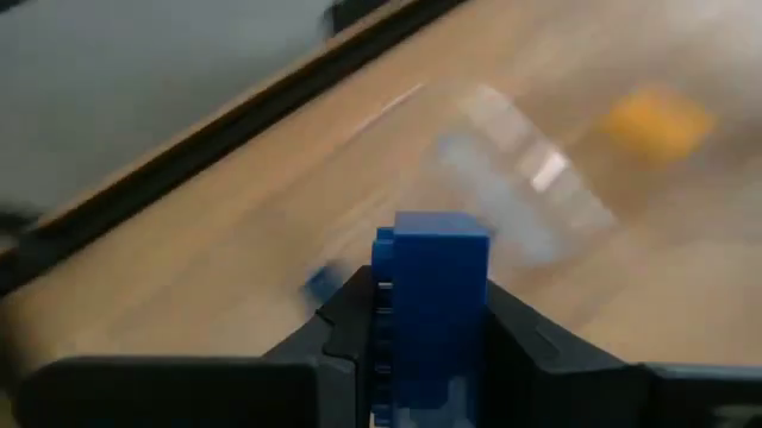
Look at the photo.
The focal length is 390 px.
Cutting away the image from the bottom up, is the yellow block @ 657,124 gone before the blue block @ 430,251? No.
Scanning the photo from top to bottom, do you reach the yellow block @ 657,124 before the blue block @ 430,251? Yes.
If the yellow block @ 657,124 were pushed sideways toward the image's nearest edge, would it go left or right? Right.
